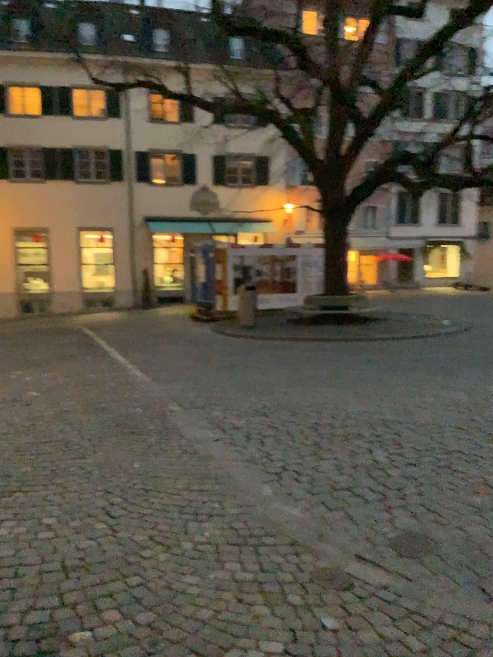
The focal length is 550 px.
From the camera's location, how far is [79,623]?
91.1 inches

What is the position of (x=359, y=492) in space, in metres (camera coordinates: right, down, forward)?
(0.80, 1.20, 3.83)

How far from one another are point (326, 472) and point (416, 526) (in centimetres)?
98

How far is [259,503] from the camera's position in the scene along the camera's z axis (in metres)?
3.70

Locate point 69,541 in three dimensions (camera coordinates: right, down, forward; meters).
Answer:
(-0.98, 1.23, 3.05)

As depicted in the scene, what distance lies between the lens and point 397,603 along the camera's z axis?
261 centimetres

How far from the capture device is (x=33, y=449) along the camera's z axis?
4.65m

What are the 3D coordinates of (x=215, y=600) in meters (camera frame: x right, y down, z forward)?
(-0.14, 1.30, 2.54)

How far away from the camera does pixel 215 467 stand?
4.36 metres

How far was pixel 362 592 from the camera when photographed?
8.80 ft

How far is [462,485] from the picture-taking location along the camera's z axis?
3.88 m

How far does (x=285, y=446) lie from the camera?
4812 millimetres

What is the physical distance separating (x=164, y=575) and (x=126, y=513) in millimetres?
794

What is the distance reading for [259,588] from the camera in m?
2.68
